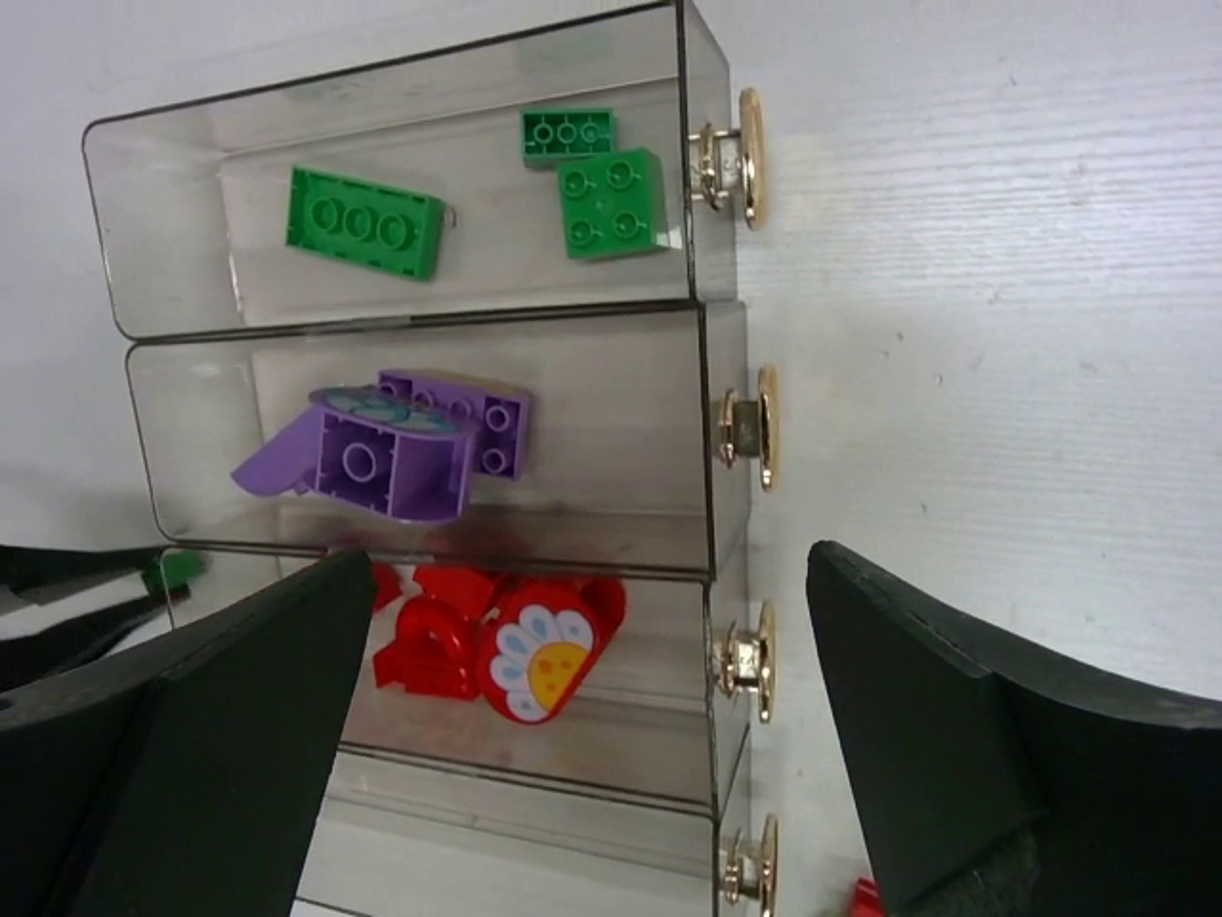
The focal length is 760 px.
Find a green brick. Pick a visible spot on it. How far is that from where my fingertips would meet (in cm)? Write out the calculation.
Where the fingertips would meet: at (588, 562), depth: about 14.9 cm
Green brick: at (354, 220), depth: about 29.8 cm
Forward = object depth - fingertip depth = 29.8 - 14.9 = 14.9 cm
Right of the fingertips: about -9.8 cm
Down from the fingertips: about -11.6 cm
Distance = sqrt(forward^2 + right^2 + down^2) = sqrt(14.9^2 + (-9.8)^2 + (-11.6)^2) = 21.3 cm
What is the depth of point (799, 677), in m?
0.287
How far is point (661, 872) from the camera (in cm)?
32.6
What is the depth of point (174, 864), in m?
0.083
